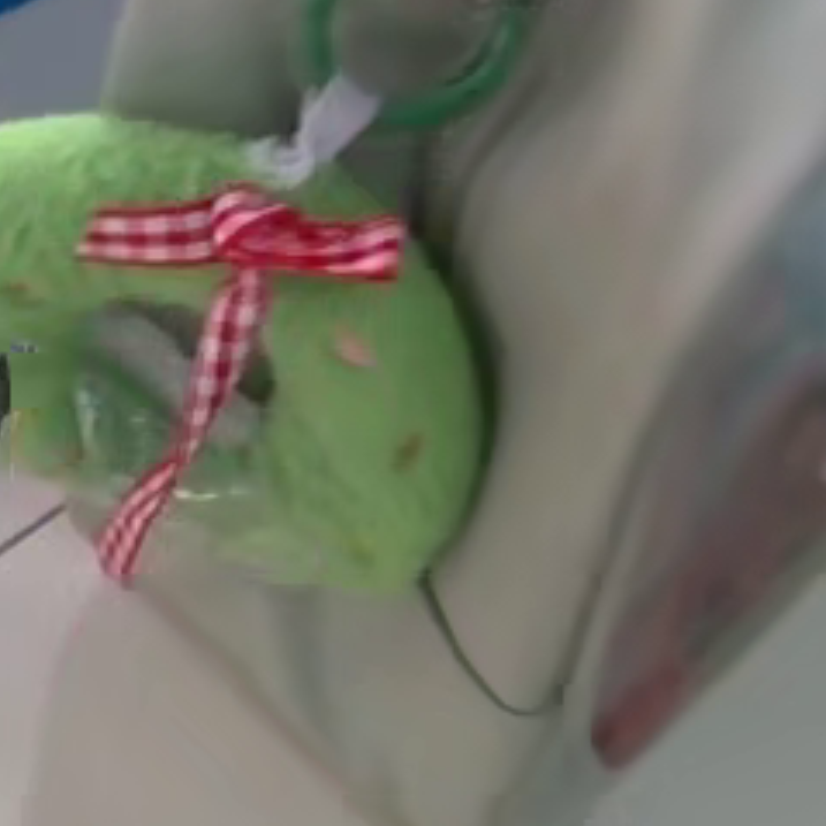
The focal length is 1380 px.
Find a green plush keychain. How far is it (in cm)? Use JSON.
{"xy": [84, 243], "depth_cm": 14.8}
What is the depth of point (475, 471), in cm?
15.9
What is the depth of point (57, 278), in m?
0.151
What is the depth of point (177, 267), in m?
0.146
